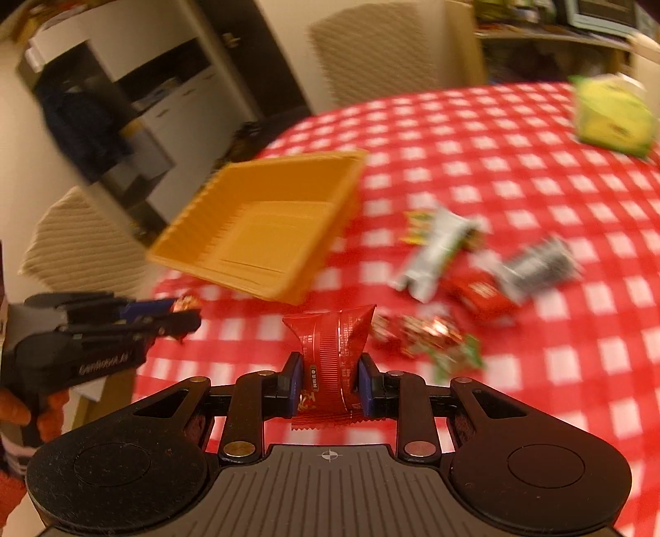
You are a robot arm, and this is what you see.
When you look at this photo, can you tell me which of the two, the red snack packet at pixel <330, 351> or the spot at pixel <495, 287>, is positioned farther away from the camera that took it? The spot at pixel <495, 287> lies farther out.
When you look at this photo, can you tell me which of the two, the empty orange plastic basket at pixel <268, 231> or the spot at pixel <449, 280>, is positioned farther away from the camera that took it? The empty orange plastic basket at pixel <268, 231> lies farther out.
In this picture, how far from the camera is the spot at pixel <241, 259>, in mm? Depth: 403 millimeters.
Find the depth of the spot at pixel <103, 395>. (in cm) The spot at pixel <103, 395> sits about 146.0 centimeters away.
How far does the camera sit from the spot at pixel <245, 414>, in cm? Its depth is about 7.1 centimeters.
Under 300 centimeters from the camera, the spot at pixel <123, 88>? Yes
